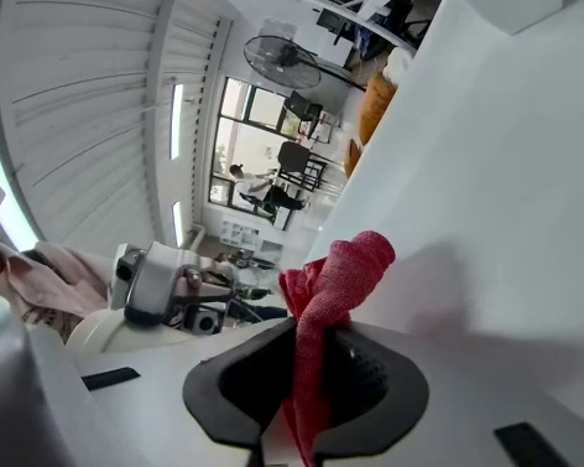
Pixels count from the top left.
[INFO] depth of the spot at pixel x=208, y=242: 4.95 meters
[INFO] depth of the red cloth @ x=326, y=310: 0.09 meters
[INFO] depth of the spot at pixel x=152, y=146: 2.44 meters
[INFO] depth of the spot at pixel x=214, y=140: 4.06 meters
